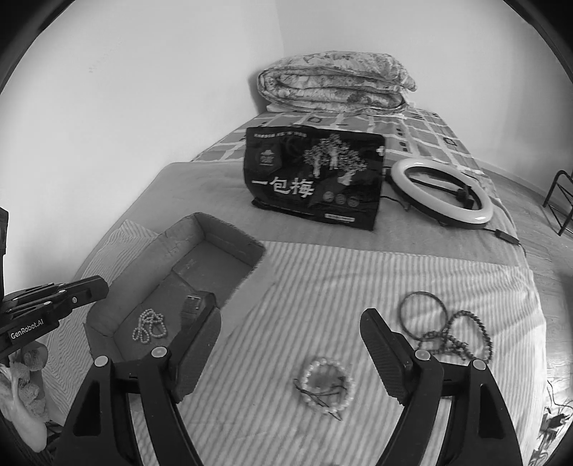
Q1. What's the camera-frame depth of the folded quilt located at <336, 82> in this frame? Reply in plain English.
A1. From the lens, the folded quilt located at <336, 82> is about 77.9 centimeters away.

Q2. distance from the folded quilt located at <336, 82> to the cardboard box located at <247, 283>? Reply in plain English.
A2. In the real scene, the folded quilt located at <336, 82> and the cardboard box located at <247, 283> are separated by 100.2 centimeters, point to point.

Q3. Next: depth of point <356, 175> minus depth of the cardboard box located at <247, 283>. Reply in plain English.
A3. With the cardboard box located at <247, 283> set to zero depth, point <356, 175> sits at 6.8 centimeters.

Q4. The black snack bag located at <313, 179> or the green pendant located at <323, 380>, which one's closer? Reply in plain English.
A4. In this photo, of the green pendant located at <323, 380> and the black snack bag located at <313, 179>, the one closer to the camera is the green pendant.

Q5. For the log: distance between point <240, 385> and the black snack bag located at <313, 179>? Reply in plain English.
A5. A string stretched from point <240, 385> to the black snack bag located at <313, 179> would measure 30.6 centimeters.

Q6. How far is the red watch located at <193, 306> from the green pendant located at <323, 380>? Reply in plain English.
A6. The 3D distance between the red watch located at <193, 306> and the green pendant located at <323, 380> comes to 15.9 centimeters.

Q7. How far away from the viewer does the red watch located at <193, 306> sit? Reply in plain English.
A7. The picture puts the red watch located at <193, 306> at a depth of 21.4 centimeters.

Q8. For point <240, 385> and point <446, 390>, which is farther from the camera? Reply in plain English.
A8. Of the pair point <240, 385> and point <446, 390>, the one farther out is point <240, 385>.

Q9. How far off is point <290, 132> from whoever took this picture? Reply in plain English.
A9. Point <290, 132> sits 31.1 centimeters from the camera.

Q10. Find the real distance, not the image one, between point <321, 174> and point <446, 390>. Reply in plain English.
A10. Taking depth into account, point <321, 174> and point <446, 390> are 32.2 centimeters apart.

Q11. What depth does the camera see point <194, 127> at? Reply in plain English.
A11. Point <194, 127> has a depth from the camera of 66.6 centimeters.

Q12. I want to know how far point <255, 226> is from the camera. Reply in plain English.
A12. The distance from the camera to point <255, 226> is 37.9 centimeters.

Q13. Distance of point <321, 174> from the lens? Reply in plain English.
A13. The depth of point <321, 174> is 32.7 centimeters.

